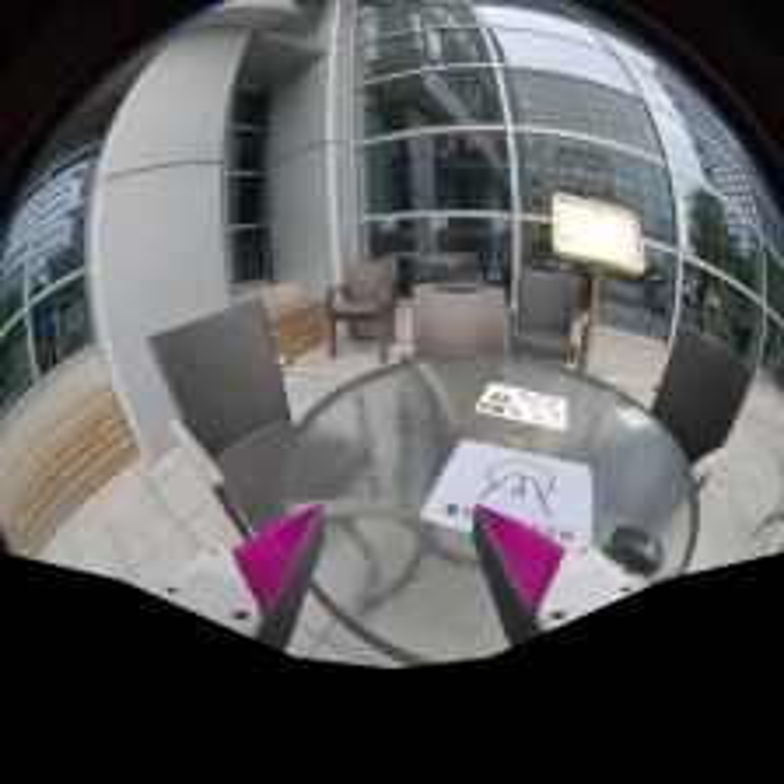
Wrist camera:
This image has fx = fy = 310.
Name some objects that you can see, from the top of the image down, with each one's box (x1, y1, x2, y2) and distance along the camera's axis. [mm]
1. gold sign stand: [553, 192, 648, 374]; 937 mm
2. brown wicker chair: [326, 256, 399, 364]; 3199 mm
3. brown wicker chair: [511, 270, 578, 360]; 2361 mm
4. brown wicker chair: [413, 284, 508, 357]; 1555 mm
5. wooden bench: [266, 301, 326, 357]; 3165 mm
6. brown wicker chair: [147, 301, 301, 536]; 1088 mm
7. white mouse pad: [420, 441, 592, 546]; 430 mm

